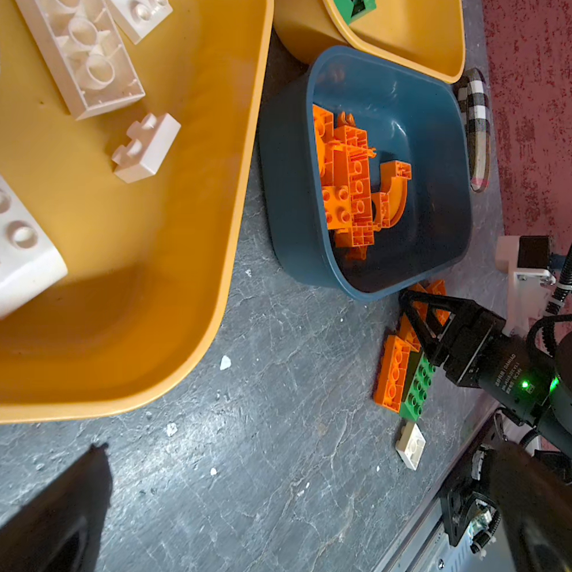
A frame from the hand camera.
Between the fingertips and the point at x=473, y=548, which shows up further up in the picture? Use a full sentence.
The fingertips are further up in the picture.

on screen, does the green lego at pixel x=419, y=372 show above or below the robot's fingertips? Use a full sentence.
In the photo, the green lego at pixel x=419, y=372 is above the robot's fingertips.

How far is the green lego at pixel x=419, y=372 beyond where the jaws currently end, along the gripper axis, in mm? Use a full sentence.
The fingertips would come level with the green lego at pixel x=419, y=372 after a forward move of 244 millimeters.

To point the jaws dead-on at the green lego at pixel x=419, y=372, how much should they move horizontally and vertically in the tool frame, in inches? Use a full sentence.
To line the gripper up with the green lego at pixel x=419, y=372 in its own frame, it should move 4.9 inches right and 8.2 inches down.

